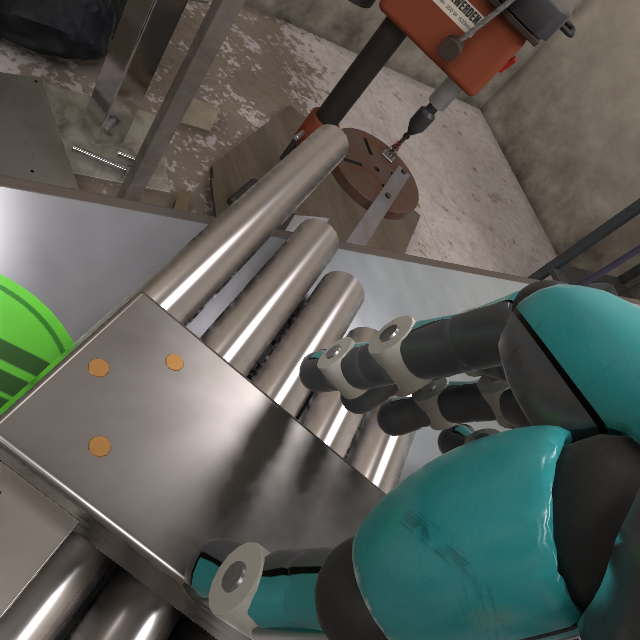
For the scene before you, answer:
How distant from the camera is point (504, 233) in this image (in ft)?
7.828

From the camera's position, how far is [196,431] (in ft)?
0.384

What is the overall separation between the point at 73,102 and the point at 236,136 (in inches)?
18.20

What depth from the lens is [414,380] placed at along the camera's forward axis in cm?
10.9

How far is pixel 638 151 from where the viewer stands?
7.613 ft

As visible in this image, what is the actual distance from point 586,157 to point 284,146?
1.429 m

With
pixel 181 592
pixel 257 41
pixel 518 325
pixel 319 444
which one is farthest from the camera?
pixel 257 41

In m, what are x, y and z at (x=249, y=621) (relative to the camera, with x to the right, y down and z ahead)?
(-0.010, 0.042, 0.082)

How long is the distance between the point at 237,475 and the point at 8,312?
0.223 feet

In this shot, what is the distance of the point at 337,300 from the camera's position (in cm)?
18.1

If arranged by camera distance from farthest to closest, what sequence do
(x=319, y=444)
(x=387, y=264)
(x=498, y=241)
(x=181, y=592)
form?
(x=498, y=241)
(x=387, y=264)
(x=319, y=444)
(x=181, y=592)

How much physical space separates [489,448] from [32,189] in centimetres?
14.8

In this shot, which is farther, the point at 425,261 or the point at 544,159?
the point at 544,159

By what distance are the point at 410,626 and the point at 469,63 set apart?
3.910 feet

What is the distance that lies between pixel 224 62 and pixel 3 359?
1.952 meters

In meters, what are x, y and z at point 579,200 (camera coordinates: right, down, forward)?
(1.102, -0.507, 2.504)

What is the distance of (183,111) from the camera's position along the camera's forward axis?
103.1 centimetres

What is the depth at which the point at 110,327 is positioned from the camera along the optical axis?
118 mm

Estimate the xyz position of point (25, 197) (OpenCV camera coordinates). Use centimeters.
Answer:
(-7.8, -3.2, 15.6)

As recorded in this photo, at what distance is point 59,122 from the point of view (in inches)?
53.26

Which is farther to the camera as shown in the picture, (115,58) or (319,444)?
(115,58)

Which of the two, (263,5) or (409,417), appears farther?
(263,5)

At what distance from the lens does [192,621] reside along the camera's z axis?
0.115 metres
